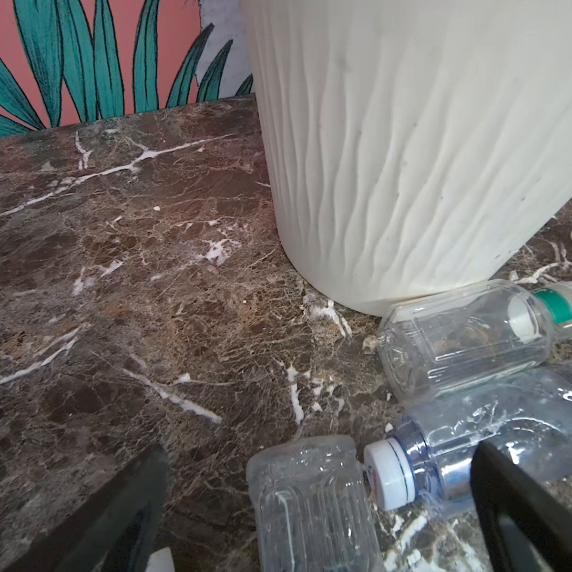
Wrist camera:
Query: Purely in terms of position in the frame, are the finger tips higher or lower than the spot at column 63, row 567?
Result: higher
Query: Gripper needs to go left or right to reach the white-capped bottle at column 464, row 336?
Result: right
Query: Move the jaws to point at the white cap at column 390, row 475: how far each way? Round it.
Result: right 4 cm, then down 8 cm
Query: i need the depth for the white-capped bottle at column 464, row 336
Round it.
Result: approximately 20 cm
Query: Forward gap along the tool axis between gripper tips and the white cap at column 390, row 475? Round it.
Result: approximately 5 cm
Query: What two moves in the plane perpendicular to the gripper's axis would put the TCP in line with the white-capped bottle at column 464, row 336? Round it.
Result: right 10 cm, then down 4 cm
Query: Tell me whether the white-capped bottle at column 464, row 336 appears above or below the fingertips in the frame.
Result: above
